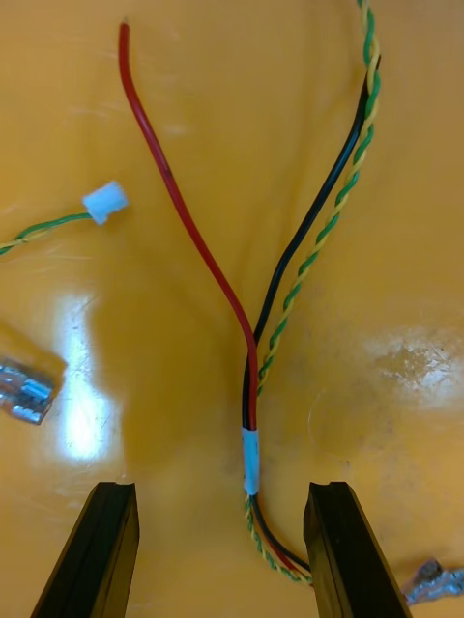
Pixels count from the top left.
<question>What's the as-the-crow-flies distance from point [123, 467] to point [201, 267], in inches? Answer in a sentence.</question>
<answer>The Euclidean distance from point [123, 467] to point [201, 267] measures 2.6 in.</answer>
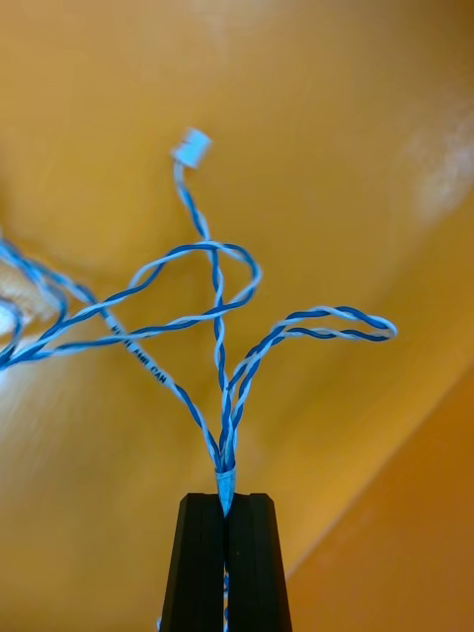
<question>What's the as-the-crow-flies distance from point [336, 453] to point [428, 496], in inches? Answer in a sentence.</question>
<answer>The Euclidean distance from point [336, 453] to point [428, 496] measures 1.3 in.</answer>
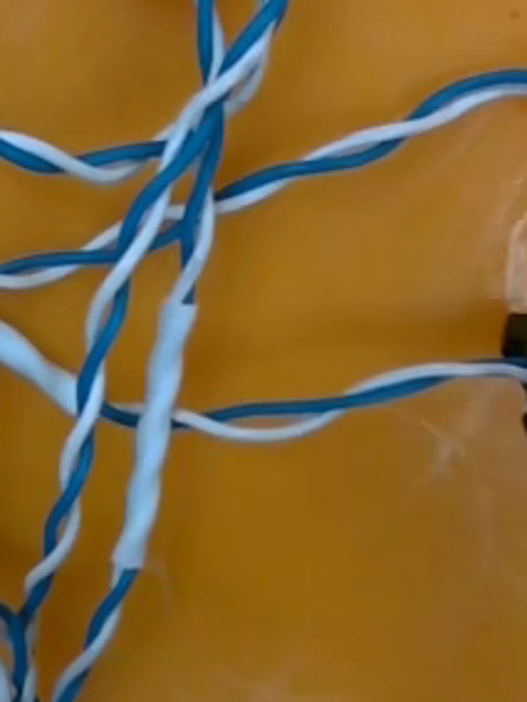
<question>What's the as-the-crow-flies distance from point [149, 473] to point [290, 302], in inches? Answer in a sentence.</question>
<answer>The Euclidean distance from point [149, 473] to point [290, 302] measures 0.8 in.</answer>
